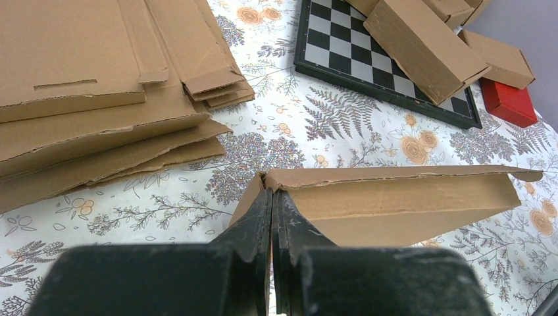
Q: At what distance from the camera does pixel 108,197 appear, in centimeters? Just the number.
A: 25.2
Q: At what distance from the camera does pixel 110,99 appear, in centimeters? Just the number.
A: 25.3
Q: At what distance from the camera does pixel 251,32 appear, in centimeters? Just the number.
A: 41.0
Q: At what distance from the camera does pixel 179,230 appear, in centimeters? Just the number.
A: 25.8
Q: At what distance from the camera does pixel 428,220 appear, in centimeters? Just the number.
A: 20.1
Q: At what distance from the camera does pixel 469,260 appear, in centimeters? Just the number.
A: 34.1
